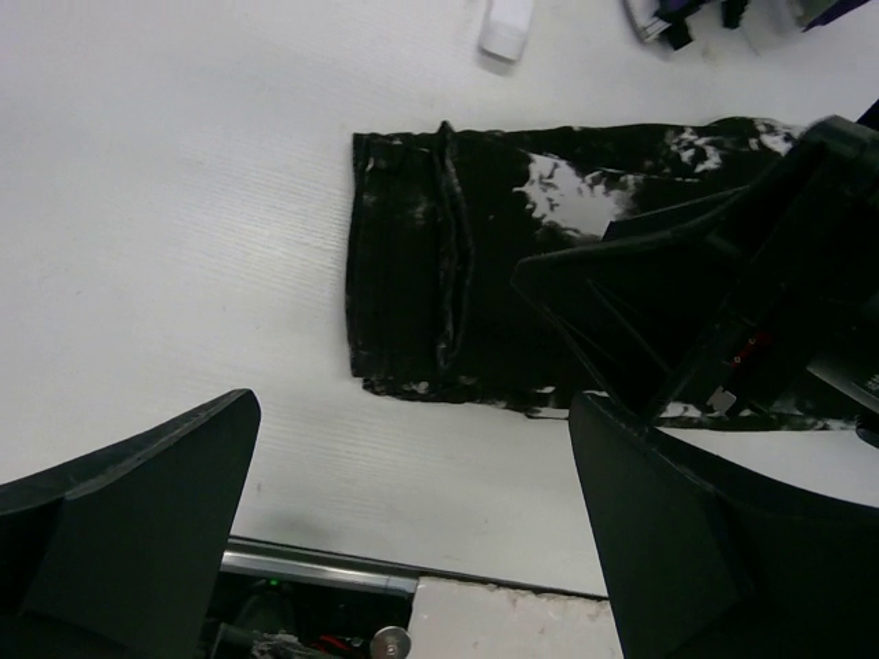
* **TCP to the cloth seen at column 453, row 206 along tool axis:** 0.204 m
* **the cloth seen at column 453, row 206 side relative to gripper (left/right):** right
